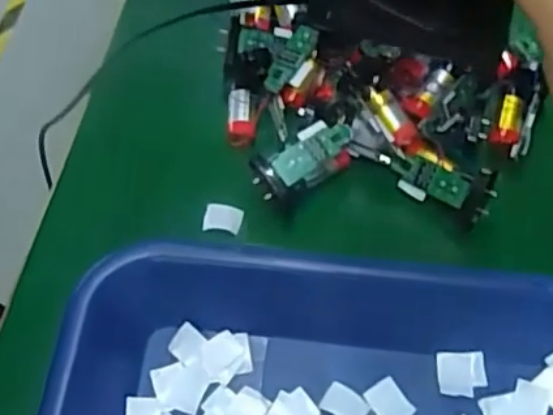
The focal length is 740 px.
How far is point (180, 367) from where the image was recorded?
334 mm

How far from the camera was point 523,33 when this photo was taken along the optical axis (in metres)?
0.412

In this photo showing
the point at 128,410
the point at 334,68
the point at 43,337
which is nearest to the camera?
the point at 128,410

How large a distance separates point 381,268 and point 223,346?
0.264 feet

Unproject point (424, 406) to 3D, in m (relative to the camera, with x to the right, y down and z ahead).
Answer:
(0.065, 0.087, 0.324)

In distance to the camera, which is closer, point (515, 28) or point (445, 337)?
point (445, 337)

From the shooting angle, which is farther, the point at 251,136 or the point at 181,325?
the point at 251,136

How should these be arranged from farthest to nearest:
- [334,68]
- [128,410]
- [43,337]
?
[334,68], [43,337], [128,410]

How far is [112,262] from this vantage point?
32.7 centimetres

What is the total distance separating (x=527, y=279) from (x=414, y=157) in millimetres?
86

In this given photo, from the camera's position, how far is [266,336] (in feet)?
1.122

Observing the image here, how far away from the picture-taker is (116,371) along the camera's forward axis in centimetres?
32.8

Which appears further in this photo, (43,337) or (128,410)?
(43,337)

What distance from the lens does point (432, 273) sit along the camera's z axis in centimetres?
32.5

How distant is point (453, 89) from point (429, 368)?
0.461 ft

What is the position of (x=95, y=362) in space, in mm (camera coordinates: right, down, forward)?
(-80, 69, 328)

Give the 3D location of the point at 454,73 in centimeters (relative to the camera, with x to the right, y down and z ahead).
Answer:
(9.1, -6.8, 37.7)

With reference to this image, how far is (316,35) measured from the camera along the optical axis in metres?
0.396

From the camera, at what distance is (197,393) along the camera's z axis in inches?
12.90

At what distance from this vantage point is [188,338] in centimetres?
33.7

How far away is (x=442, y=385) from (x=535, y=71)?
0.575ft

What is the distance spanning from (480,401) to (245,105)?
7.42 inches

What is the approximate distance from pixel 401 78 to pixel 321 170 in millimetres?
67
